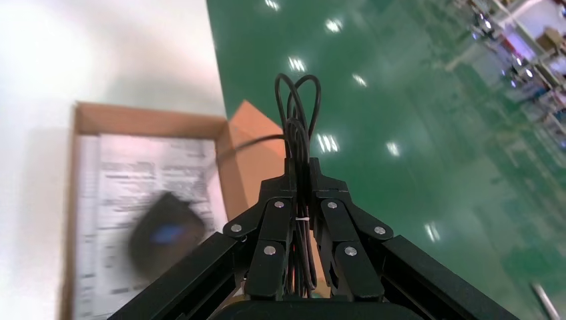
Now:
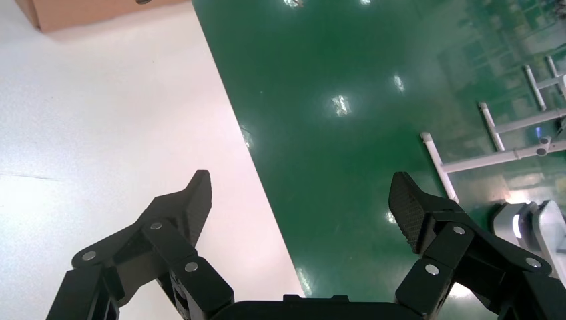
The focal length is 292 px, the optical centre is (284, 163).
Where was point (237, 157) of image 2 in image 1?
out of view
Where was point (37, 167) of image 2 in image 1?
out of view
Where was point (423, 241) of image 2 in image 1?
on the gripper
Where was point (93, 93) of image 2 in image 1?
out of view
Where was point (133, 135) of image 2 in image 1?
out of view
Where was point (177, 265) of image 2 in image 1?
on the gripper
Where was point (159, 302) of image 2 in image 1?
out of view
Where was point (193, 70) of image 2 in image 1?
out of view
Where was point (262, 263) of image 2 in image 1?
out of view
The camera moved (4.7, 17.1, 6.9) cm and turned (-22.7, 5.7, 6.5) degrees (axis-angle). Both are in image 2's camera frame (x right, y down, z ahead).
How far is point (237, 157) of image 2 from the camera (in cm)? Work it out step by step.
In image 1: out of view, so can't triangulate
Depth ≈ 30.9 cm
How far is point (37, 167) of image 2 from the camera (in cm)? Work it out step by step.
In image 1: out of view, so can't triangulate
Depth ≈ 22.8 cm
